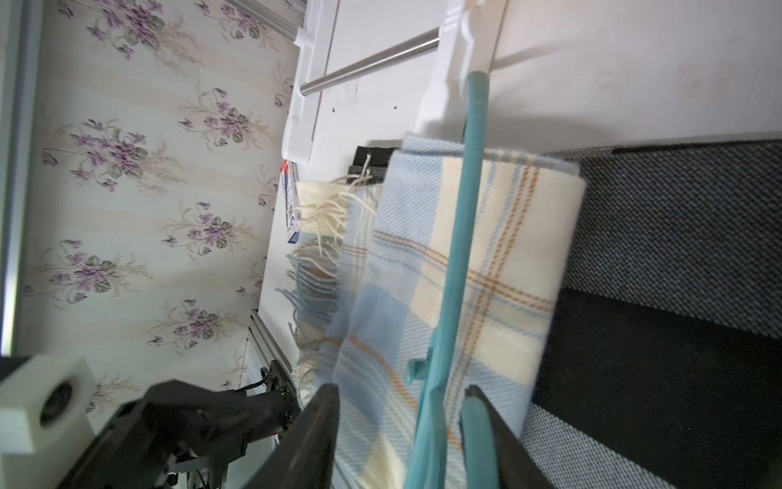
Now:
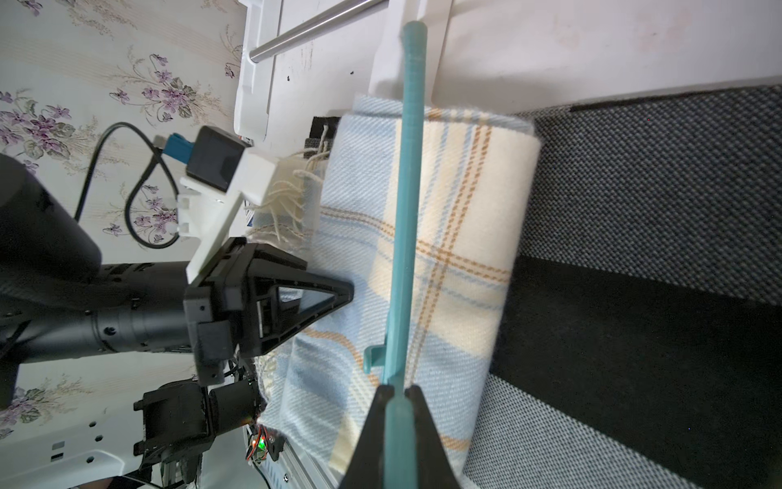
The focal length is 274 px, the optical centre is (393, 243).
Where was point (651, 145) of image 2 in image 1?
[696, 189]
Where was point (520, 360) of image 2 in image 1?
[563, 390]
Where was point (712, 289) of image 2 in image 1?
[765, 332]
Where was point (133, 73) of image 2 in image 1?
[198, 104]
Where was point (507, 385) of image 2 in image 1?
[548, 414]
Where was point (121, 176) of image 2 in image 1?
[181, 193]
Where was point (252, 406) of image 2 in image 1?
[283, 417]
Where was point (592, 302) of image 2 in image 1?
[637, 337]
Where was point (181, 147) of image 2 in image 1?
moved
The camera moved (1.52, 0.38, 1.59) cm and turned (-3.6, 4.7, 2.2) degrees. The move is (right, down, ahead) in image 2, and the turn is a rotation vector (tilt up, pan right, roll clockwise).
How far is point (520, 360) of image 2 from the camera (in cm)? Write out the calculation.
In image 1: (563, 390)
Lens distortion: small, but non-square pixels can throw off triangulation
Estimated depth ≈ 16.4 cm
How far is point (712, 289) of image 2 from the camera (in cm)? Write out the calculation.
In image 1: (765, 332)
Lens distortion: small
Corrected for the turn = (765, 332) rotated by (3.6, -4.7, -2.2) degrees = (705, 293)
Disparity in x = 705 − 712 = -7 px, too small to triangulate
Estimated depth ≈ 11.1 cm
